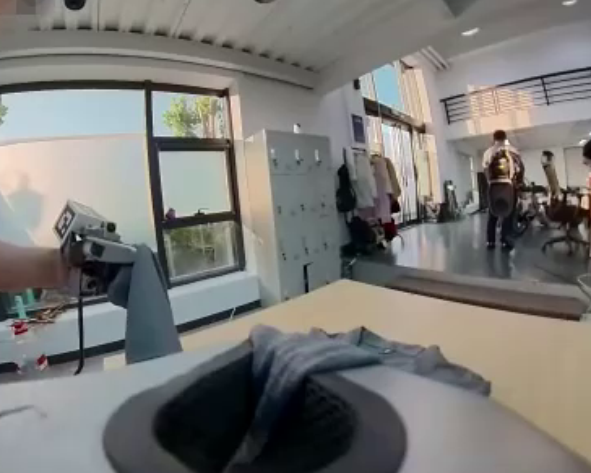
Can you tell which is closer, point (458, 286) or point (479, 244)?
point (458, 286)

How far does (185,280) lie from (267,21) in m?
2.79

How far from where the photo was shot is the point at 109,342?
1.72 meters

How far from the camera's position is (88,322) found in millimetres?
1600

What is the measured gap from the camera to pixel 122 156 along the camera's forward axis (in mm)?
1980

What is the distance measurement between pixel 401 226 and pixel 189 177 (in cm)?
447.5

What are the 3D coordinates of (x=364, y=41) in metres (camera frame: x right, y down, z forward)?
(0.862, -2.228, 2.341)

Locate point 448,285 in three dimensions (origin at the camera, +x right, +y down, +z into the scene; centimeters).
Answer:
(156.9, 50.4, 232.5)

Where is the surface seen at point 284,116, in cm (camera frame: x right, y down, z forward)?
(-10.7, -149.2, 283.6)

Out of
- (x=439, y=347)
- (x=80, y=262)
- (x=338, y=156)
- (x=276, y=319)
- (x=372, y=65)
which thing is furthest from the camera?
(x=338, y=156)

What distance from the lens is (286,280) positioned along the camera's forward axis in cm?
241.7

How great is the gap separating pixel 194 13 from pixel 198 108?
1.06m

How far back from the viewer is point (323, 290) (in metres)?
1.06

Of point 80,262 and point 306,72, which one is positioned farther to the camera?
point 306,72

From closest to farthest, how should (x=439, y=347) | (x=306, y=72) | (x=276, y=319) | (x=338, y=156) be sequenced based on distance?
(x=439, y=347)
(x=276, y=319)
(x=306, y=72)
(x=338, y=156)

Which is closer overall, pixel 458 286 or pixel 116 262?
pixel 116 262

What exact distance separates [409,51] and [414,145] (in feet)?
12.47

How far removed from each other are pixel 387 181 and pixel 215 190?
8.033 feet

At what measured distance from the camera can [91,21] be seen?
1195mm

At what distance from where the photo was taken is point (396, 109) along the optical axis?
16.917 feet

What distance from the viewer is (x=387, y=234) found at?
3.73 m

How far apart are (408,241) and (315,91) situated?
2805mm

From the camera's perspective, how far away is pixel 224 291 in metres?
2.46
